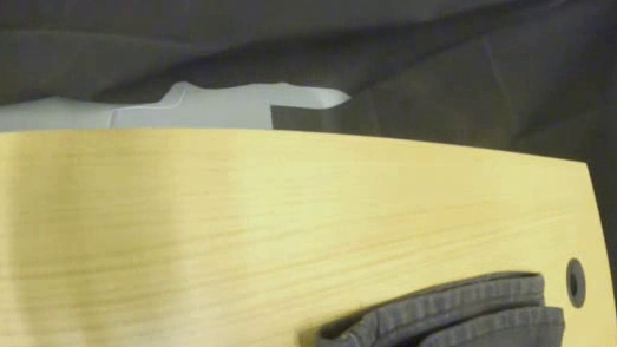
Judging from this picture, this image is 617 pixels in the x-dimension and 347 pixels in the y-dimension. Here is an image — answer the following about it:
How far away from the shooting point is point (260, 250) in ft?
0.488

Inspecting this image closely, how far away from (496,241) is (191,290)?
0.202 metres

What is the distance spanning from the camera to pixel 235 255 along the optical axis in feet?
0.469

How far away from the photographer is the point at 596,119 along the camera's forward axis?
574 mm

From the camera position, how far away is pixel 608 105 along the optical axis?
1.808 ft

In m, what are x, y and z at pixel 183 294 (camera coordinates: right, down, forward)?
(-0.048, 0.047, 0.127)

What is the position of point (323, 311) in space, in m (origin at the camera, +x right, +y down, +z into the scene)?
(0.004, 0.066, 0.153)

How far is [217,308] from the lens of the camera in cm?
13.2

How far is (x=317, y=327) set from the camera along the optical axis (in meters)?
0.148

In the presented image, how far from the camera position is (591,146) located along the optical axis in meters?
0.583

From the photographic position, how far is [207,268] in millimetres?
135

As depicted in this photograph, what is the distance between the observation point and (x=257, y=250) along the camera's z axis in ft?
0.486

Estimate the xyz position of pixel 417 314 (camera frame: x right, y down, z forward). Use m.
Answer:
(0.051, 0.079, 0.168)
